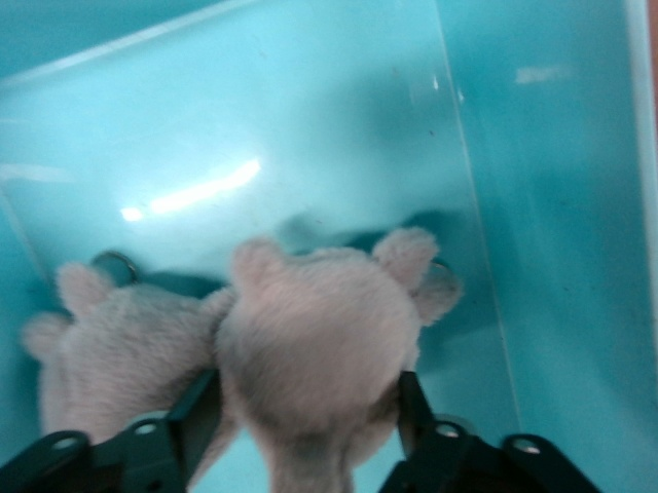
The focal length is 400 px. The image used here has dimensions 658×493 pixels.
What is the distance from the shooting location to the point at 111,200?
190 millimetres

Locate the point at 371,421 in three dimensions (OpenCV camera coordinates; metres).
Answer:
(0.013, 0.058, 0.135)

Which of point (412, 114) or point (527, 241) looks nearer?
point (527, 241)

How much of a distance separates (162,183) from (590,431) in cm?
20.9

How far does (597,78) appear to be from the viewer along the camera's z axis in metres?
0.096

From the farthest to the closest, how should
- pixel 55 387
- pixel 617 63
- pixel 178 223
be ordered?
1. pixel 178 223
2. pixel 55 387
3. pixel 617 63

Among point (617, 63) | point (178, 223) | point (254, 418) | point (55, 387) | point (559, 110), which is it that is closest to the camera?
point (617, 63)

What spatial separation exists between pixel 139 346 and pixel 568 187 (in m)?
0.161

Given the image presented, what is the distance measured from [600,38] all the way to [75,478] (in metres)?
0.167

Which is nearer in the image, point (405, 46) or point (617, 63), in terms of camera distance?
point (617, 63)

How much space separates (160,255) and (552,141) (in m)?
0.174

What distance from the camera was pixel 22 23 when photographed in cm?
13.8

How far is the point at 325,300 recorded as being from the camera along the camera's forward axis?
14.1 centimetres

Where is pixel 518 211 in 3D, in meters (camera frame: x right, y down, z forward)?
(0.074, -0.016, 0.158)

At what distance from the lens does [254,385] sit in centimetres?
13.6

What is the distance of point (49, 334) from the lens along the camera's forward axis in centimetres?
18.3

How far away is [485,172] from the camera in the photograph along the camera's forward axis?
0.177 metres

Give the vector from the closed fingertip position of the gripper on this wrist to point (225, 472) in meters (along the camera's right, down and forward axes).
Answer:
(-0.053, 0.069, 0.070)

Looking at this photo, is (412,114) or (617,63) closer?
(617,63)

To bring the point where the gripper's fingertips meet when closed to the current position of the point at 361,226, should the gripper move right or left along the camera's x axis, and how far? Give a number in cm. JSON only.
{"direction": "right", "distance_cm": 2.4}

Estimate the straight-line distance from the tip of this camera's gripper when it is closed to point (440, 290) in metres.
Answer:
0.074

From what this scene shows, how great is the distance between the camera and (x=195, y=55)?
6.78 inches

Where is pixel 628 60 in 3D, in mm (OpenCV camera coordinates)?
(65, -42, 87)

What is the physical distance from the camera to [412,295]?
16.6 cm

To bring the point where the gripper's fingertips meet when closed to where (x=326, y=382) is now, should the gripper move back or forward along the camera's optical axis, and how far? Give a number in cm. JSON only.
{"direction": "back", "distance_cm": 3.1}

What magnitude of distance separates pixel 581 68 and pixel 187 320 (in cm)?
16.0

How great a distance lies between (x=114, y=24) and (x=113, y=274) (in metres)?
0.113
